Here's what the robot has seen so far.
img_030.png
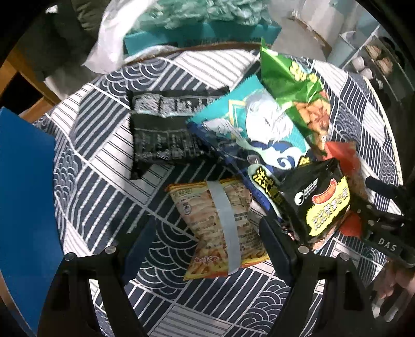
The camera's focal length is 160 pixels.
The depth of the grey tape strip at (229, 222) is 10.1 centimeters.
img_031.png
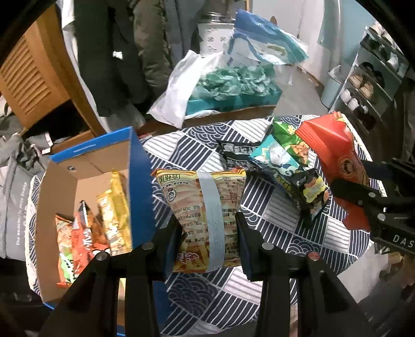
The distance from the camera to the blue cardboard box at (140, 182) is 23.2 centimeters.
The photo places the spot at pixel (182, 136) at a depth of 33.2 centimeters.
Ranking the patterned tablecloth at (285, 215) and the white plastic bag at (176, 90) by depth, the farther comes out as the white plastic bag.
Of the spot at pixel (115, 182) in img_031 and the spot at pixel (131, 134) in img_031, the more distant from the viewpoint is the spot at pixel (115, 182) in img_031.
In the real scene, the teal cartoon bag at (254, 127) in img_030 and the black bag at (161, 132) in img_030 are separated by 7.7 centimeters, point to point.
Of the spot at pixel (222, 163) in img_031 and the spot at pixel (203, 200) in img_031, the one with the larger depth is the spot at pixel (222, 163) in img_031.
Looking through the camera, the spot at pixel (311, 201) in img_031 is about 24.4 centimeters away.
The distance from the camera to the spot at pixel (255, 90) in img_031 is 40.5 centimeters.
